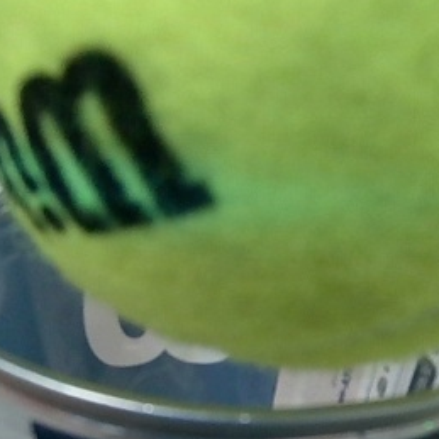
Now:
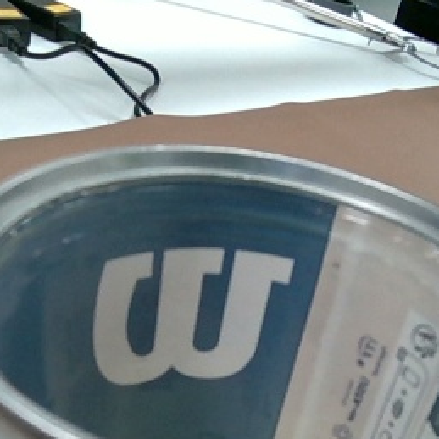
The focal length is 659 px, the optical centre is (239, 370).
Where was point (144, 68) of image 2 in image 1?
hidden
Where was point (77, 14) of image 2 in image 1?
hidden
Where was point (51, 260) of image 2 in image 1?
moved
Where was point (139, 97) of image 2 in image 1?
hidden
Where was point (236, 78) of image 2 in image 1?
hidden
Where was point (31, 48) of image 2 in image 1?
hidden
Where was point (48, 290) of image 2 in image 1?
moved
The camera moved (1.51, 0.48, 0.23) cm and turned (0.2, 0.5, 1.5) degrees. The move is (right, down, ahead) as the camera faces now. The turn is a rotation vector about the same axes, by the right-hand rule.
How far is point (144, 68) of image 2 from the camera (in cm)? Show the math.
Match in image 1: hidden, so can't triangulate
Estimated depth: about 73.6 cm
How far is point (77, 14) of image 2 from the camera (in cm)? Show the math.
Match in image 1: hidden, so can't triangulate
Estimated depth: about 76.7 cm
